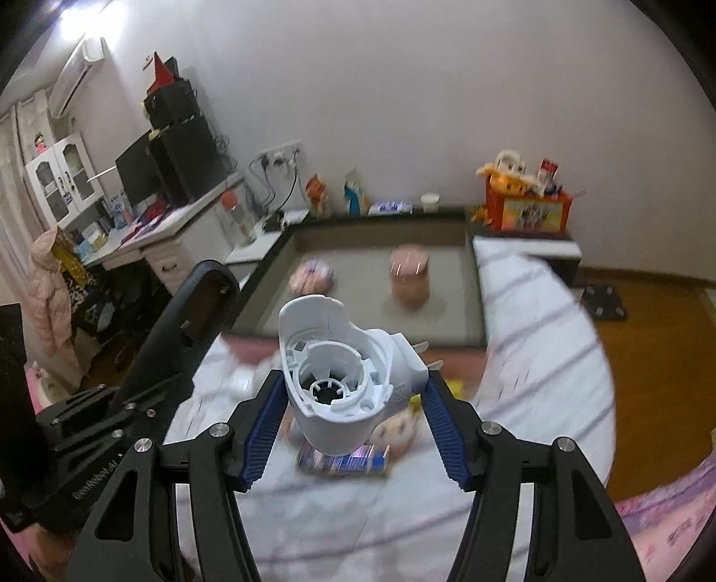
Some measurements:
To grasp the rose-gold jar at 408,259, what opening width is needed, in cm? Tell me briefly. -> The estimated width of the rose-gold jar at 408,259 is 4 cm.
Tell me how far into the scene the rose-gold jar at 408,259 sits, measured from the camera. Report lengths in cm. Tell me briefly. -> The range from the camera to the rose-gold jar at 408,259 is 30 cm.
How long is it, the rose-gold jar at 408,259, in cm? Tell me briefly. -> The maximum extent of the rose-gold jar at 408,259 is roughly 8 cm.
